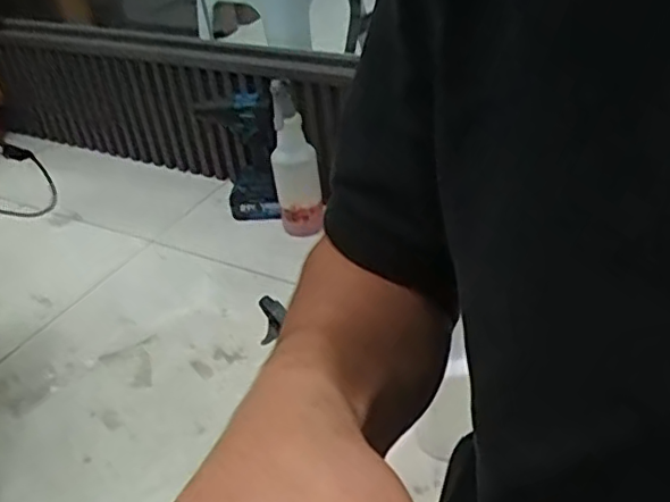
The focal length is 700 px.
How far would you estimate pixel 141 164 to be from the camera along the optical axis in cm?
160.3

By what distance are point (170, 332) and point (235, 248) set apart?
1.033 ft

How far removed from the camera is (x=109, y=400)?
1049mm

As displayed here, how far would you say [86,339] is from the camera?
1.176 meters

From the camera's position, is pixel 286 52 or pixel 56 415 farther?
pixel 286 52

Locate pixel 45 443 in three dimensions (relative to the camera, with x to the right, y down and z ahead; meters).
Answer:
(-0.412, 0.274, 1.000)

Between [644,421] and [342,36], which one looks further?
[342,36]

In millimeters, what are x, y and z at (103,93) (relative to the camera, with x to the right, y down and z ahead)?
(-525, -357, 1595)

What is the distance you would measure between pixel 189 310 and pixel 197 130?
0.429 metres

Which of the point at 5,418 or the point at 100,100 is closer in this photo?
the point at 5,418

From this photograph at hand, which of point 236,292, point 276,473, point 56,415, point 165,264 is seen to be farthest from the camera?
point 165,264

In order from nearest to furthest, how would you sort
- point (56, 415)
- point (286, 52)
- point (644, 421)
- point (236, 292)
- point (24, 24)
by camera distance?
point (644, 421), point (56, 415), point (236, 292), point (286, 52), point (24, 24)

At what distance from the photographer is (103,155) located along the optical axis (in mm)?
1668

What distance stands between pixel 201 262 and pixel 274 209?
0.572 feet

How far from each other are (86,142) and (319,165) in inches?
29.56

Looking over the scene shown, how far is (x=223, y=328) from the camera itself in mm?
1162

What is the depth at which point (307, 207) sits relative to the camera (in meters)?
1.310

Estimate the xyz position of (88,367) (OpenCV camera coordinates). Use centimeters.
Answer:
(-39.9, 18.8, 113.4)

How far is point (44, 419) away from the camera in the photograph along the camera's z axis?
1.046 metres

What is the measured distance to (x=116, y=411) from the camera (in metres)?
1.029

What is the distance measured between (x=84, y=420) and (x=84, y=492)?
0.122m

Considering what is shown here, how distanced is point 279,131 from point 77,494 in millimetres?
643

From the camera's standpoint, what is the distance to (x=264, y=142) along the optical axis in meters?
1.328
